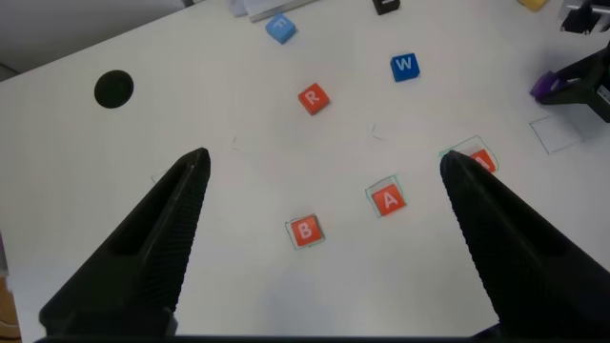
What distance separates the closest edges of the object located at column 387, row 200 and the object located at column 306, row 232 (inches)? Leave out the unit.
2.9
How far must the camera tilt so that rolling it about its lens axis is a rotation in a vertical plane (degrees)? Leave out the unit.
79
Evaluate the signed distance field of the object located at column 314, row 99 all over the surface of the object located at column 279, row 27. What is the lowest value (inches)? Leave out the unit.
3.2
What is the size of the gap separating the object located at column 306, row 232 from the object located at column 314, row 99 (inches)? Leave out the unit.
5.0
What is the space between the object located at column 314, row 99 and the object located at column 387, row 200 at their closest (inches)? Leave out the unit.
5.0
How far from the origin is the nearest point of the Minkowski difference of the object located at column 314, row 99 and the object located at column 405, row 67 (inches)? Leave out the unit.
3.6
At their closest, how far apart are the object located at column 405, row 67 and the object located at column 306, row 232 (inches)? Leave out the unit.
8.1
